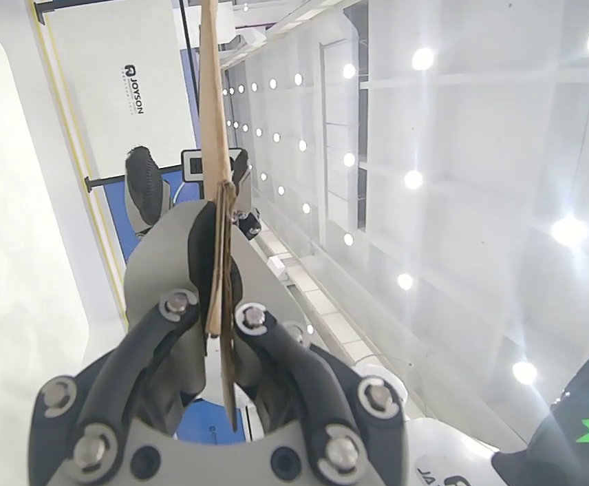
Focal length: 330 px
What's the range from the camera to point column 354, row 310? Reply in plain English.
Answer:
Seen from the camera, point column 354, row 310 lies at a depth of 648.1 centimeters.
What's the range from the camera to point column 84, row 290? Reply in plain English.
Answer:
Seen from the camera, point column 84, row 290 lies at a depth of 221.0 centimeters.
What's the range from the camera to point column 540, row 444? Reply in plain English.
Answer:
Seen from the camera, point column 540, row 444 lies at a depth of 53.1 centimeters.
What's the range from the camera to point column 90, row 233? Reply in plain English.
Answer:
Seen from the camera, point column 90, row 233 lies at a depth of 257.7 centimeters.
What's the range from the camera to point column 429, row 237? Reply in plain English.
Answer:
Seen from the camera, point column 429, row 237 lies at a depth of 489.6 centimeters.
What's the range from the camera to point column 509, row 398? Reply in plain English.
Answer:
Seen from the camera, point column 509, row 398 lies at a depth of 429.8 centimeters.
